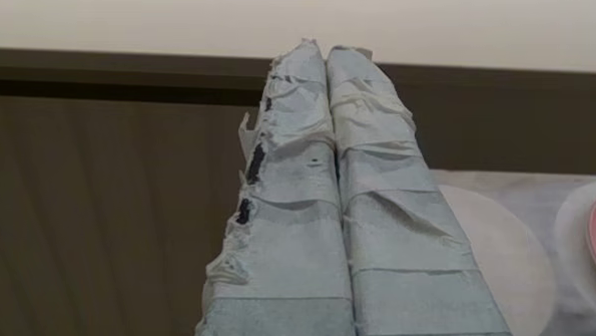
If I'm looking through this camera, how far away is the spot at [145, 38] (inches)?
About 15.2 inches from the camera.
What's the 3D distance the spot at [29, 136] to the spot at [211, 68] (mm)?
~139 millimetres
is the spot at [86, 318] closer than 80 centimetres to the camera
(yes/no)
Yes
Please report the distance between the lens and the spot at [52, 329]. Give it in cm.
The depth is 61.1 centimetres.
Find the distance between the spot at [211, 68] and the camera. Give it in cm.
Depth: 38.2 centimetres.
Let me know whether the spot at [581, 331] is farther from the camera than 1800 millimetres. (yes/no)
No
